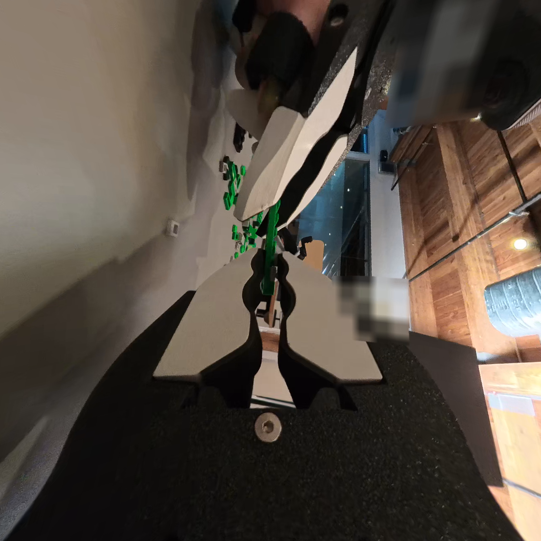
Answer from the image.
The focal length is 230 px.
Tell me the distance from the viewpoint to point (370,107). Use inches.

approximately 6.0 inches

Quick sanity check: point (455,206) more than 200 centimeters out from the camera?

yes

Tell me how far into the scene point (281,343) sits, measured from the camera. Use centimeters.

approximately 7.5 centimeters

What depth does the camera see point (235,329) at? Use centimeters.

approximately 7.7 centimeters

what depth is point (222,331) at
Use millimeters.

approximately 76 millimeters

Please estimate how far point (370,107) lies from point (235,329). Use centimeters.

approximately 16.8 centimeters

